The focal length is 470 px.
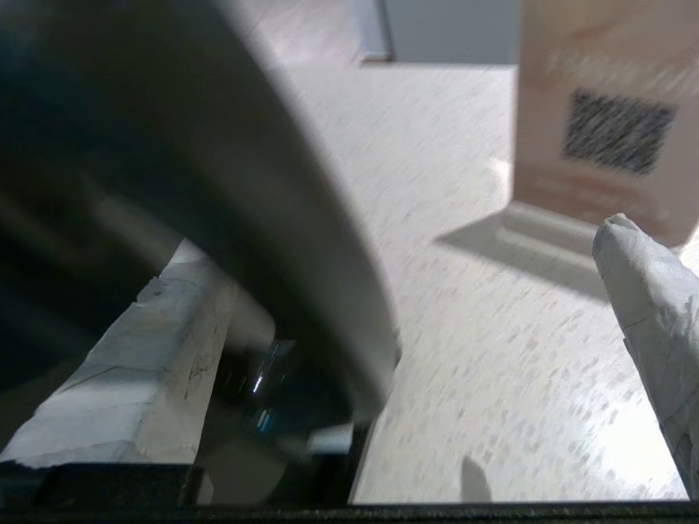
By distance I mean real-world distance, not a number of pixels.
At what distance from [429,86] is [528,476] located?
0.302 m

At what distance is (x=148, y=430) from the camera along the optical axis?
0.071m

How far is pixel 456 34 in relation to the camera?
4.811 feet

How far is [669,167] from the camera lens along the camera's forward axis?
196 millimetres

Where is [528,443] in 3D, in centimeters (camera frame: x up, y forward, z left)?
(-8.8, 21.9, -8.7)

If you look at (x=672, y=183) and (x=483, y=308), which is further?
(x=483, y=308)

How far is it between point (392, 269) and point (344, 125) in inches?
5.96

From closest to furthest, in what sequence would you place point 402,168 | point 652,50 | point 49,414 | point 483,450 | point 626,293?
point 49,414
point 626,293
point 652,50
point 483,450
point 402,168

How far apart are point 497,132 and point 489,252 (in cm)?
10.7

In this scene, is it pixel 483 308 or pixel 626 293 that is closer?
pixel 626 293

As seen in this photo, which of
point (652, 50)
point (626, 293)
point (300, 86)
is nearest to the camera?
point (626, 293)

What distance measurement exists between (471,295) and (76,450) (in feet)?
0.755

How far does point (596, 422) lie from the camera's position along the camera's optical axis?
21.5 cm

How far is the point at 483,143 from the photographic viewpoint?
33.2 centimetres

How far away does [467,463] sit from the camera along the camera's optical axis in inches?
8.71

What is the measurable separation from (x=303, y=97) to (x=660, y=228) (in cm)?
31.0

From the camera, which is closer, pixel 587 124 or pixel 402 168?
pixel 587 124

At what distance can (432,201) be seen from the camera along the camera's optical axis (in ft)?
1.025

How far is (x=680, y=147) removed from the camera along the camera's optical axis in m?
0.187

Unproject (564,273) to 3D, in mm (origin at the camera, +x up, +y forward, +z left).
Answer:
(-6, 259, -124)

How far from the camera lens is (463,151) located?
0.332 m

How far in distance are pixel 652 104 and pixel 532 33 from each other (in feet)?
0.190

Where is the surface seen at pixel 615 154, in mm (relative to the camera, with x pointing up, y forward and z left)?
(50, 208, -124)
